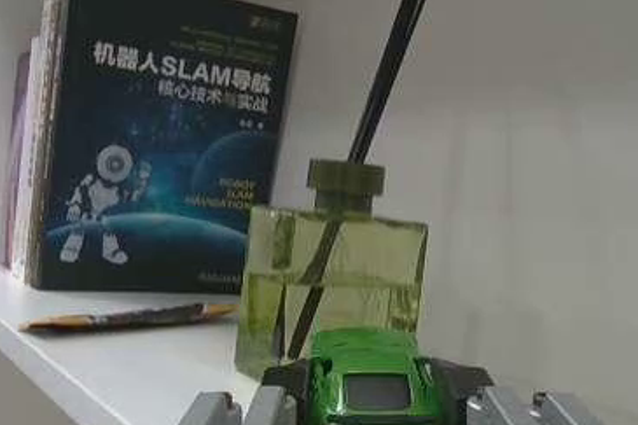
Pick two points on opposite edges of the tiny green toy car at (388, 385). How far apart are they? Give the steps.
Physical size ≈ 3.6 cm
Edge pixels: (308, 385), (436, 385)
Size in pixels = 436 − 308 = 128 px
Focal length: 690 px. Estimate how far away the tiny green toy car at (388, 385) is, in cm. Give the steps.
Distance = focal length × physical size ÷ size in pixels = 690 × 3.6 ÷ 128 = 19.4 cm
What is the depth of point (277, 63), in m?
0.60
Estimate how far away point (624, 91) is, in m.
0.37
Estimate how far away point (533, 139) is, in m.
0.41
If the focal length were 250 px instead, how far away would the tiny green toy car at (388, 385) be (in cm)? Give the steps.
Distance = focal length × physical size ÷ size in pixels = 250 × 3.6 ÷ 128 = 7.0 cm
